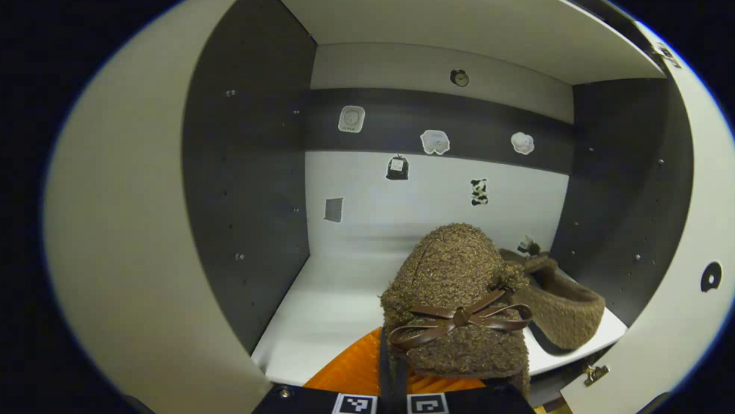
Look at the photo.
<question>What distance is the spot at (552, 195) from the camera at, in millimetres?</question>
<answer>348 millimetres.</answer>
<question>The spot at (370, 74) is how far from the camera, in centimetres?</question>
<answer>32.1 centimetres.</answer>
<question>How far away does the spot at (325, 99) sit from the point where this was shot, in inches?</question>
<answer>13.4 inches.</answer>
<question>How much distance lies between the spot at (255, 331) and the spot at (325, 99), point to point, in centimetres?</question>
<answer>36.6 centimetres.</answer>
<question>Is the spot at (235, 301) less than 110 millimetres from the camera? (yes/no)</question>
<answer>No.</answer>
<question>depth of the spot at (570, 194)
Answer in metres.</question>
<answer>0.328 metres.</answer>
